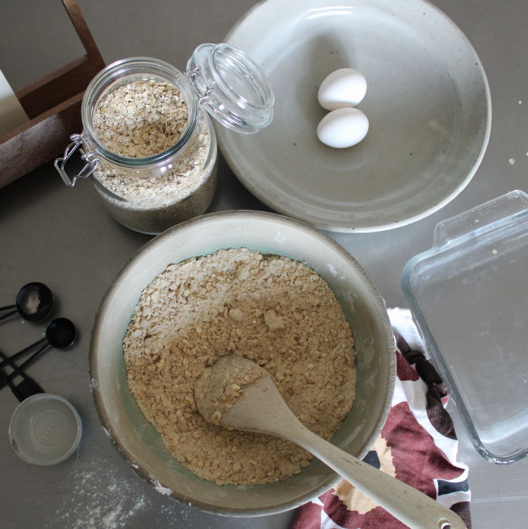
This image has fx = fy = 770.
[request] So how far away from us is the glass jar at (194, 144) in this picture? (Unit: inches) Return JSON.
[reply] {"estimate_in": 28.2}
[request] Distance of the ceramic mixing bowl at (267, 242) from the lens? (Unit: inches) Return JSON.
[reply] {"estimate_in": 29.5}
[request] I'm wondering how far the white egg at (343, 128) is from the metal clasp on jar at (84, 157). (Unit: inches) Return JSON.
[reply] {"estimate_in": 10.8}
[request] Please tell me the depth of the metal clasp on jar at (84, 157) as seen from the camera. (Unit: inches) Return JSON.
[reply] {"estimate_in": 27.0}
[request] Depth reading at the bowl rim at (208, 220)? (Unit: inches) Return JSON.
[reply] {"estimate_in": 28.0}
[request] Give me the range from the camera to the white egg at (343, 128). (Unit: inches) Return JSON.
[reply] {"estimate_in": 31.6}
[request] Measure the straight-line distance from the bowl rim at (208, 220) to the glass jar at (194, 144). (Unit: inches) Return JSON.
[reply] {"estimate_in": 2.9}
